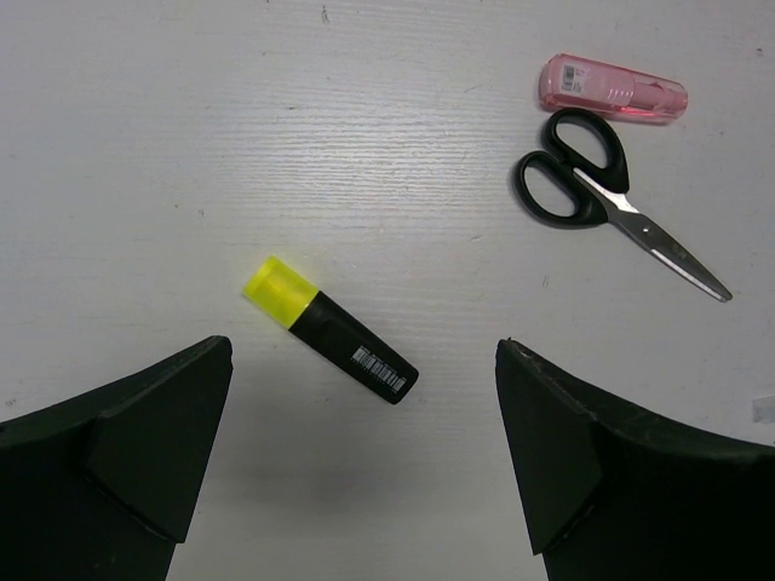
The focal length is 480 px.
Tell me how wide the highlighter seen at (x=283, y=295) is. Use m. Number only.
0.025
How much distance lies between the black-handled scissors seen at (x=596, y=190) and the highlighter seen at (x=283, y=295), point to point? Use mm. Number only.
185
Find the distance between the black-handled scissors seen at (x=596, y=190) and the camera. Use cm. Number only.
27.0
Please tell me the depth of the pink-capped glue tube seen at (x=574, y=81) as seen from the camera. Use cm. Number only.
25.6
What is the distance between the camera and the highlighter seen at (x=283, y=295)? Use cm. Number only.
24.9
